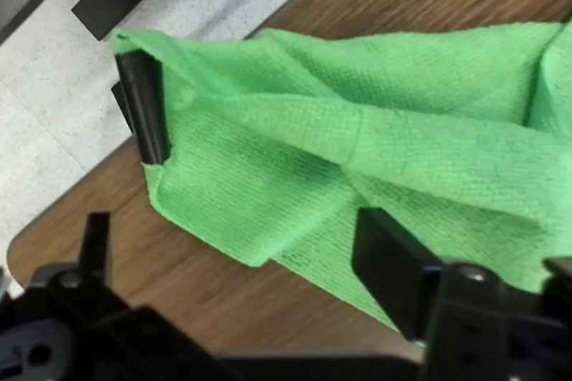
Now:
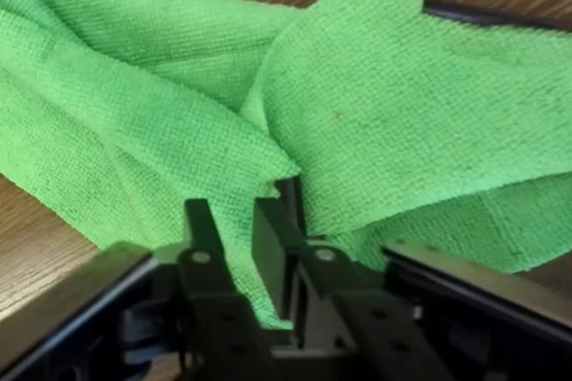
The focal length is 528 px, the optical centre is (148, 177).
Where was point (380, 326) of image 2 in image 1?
on the gripper
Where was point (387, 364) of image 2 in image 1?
on the gripper
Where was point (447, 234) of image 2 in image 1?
out of view
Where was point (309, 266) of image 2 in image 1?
on the gripper
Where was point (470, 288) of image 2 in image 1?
on the gripper
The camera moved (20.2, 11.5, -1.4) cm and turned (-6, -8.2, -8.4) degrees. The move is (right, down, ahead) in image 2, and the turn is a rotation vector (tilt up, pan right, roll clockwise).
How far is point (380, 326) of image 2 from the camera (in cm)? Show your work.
Match in image 1: it moves with the camera, so can't triangulate
Depth: about 9.1 cm
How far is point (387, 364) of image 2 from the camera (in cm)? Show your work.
Match in image 1: it moves with the camera, so can't triangulate
Depth: about 8.1 cm
